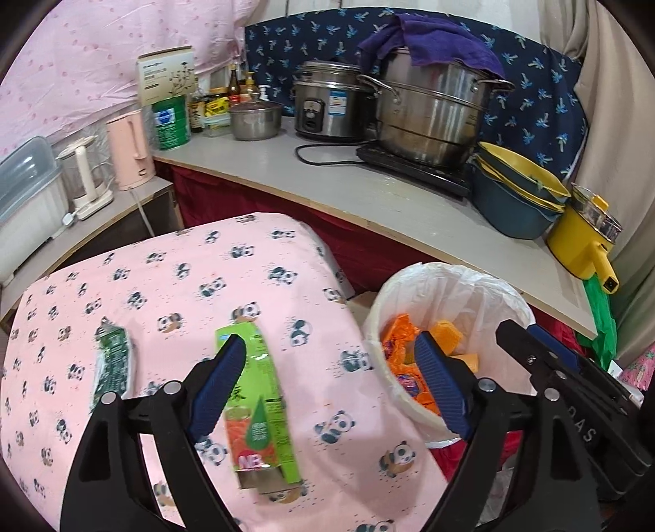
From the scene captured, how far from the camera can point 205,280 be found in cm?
31.6

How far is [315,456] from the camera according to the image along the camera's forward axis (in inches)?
6.85

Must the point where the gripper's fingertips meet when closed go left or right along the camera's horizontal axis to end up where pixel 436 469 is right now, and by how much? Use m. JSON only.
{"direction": "right", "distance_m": 0.102}

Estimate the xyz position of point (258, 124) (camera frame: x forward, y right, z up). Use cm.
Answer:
(67.0, -21.4, 43.5)

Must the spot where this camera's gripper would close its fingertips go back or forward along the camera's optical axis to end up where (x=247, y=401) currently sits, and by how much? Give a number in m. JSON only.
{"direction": "forward", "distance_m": 0.061}

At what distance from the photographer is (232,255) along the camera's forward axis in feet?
1.157

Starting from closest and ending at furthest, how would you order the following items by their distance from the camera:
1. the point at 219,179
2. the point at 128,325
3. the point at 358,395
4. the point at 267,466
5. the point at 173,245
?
the point at 267,466 < the point at 358,395 < the point at 128,325 < the point at 173,245 < the point at 219,179

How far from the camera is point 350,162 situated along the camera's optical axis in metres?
0.569

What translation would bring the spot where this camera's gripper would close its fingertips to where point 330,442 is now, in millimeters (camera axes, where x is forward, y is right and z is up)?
(54, 2, -122)

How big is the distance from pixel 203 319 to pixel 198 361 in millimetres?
56

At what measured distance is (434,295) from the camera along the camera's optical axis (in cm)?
37.2

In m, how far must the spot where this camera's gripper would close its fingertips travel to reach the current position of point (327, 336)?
0.143

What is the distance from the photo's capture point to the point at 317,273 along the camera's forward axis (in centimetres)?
33.5

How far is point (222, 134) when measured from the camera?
766mm

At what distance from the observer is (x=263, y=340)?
0.859 ft

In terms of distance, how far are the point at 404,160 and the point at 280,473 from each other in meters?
0.590

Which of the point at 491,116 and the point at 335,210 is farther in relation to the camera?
the point at 491,116

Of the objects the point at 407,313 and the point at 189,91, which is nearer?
the point at 407,313

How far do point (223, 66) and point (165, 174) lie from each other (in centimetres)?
66.5

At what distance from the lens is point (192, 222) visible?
0.801m

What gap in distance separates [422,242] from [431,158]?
0.854 feet

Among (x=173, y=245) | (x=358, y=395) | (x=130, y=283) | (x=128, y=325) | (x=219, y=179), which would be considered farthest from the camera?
(x=219, y=179)

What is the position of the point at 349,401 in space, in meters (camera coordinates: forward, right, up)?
(0.214, 0.020, -0.129)

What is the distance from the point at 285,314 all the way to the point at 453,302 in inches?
10.26

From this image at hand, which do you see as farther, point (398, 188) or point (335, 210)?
point (398, 188)

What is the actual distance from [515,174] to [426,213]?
0.193 m

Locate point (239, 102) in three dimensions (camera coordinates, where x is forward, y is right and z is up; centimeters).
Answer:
(85.9, -37.8, 69.2)
